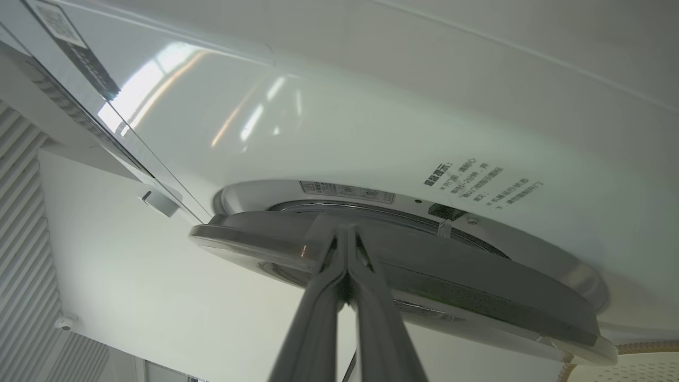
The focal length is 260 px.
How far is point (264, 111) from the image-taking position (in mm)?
102

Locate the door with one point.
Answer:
[478,296]

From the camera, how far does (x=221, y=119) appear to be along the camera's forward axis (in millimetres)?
116

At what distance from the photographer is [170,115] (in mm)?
127
